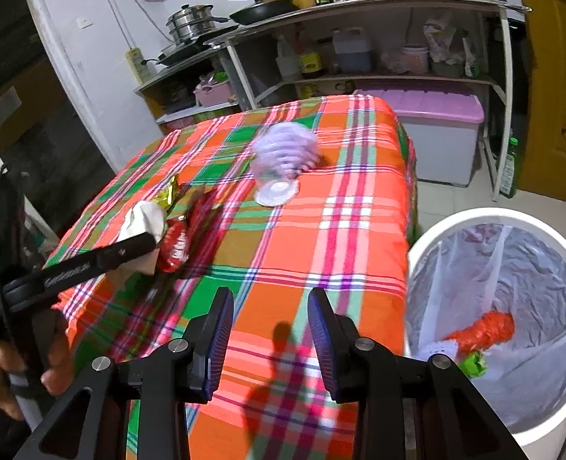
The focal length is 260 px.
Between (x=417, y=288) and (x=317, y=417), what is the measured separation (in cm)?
17.7

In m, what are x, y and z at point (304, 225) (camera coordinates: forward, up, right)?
(0.230, 0.004, 0.019)

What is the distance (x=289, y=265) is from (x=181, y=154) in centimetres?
37.3

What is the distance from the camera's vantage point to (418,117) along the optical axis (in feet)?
2.472

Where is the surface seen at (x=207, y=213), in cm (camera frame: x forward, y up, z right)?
(29.1, 1.9, -8.7)

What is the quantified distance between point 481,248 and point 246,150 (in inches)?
14.19

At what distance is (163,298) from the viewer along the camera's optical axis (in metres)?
0.218

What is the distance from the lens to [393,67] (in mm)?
871

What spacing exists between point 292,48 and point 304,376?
1.284m

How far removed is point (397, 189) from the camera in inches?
9.28

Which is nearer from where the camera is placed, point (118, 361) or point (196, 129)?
point (118, 361)

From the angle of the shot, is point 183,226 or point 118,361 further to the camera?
point 183,226

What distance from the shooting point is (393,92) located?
895mm

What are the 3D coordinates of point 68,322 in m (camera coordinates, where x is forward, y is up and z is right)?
(0.223, -0.114, -0.258)

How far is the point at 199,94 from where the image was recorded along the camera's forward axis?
3.554ft

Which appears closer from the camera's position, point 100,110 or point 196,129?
point 196,129

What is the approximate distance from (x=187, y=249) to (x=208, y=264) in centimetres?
2.6

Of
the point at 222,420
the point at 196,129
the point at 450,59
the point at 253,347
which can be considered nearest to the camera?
the point at 222,420

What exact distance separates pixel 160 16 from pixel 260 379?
1.955 m

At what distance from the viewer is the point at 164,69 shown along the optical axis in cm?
104.0

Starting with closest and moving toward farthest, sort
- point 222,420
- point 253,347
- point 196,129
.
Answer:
point 222,420 < point 253,347 < point 196,129

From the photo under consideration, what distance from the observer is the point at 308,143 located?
0.273 m

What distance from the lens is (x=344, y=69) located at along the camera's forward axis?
0.996 metres
